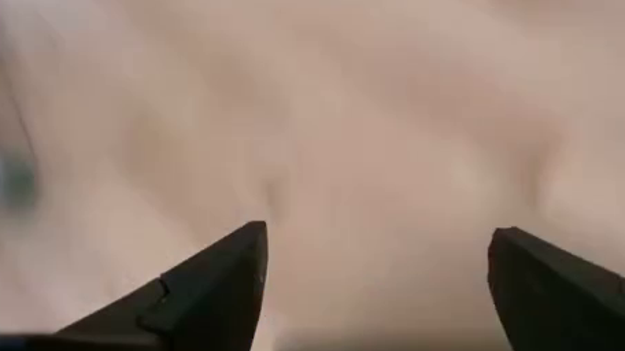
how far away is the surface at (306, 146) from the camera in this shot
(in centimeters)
27.8 cm
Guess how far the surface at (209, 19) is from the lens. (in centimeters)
31.9 cm
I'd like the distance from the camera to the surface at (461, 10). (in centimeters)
26.8 cm
